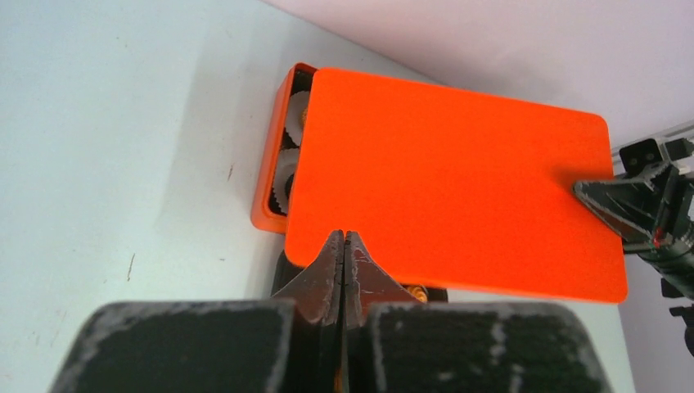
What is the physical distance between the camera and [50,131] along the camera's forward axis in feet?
1.09

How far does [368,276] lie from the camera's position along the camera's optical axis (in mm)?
93

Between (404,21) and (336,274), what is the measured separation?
0.51 meters

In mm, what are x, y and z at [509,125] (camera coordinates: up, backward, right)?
(71, -345, 158)

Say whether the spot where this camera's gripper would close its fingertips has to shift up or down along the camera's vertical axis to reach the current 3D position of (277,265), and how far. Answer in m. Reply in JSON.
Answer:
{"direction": "down", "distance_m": 0.055}

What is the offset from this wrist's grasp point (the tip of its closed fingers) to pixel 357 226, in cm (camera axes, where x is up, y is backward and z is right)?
(-0.6, -14.2, 0.9)

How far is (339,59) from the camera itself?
1.745 feet

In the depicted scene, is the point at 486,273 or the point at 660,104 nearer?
the point at 486,273

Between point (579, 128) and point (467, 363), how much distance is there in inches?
16.03

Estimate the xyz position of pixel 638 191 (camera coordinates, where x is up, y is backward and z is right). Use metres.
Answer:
(0.007, -0.344, 0.286)

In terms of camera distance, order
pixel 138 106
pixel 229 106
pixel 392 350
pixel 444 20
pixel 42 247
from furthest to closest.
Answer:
pixel 444 20
pixel 229 106
pixel 138 106
pixel 42 247
pixel 392 350

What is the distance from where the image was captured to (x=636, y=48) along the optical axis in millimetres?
532

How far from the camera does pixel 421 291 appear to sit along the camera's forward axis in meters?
0.47

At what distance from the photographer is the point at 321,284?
0.09 metres

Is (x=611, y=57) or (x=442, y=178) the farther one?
(x=611, y=57)

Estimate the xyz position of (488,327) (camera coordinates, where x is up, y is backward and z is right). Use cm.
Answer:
(-1.2, -3.2, 1.3)

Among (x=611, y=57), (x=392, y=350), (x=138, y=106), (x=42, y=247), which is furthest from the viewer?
(x=611, y=57)

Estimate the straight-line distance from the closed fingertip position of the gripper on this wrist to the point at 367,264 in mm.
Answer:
47

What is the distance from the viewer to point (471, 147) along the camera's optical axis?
1.083 ft

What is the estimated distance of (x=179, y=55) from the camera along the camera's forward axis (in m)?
0.41

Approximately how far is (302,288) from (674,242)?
1.291 feet

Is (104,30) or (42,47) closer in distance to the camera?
(42,47)

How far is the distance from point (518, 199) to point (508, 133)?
6.7 cm

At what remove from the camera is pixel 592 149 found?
1.162 feet

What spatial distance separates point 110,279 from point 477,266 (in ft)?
1.09

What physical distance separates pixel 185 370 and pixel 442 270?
28.6 cm

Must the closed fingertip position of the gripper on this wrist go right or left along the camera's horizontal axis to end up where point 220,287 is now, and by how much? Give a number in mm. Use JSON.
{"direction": "left", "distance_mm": 131}
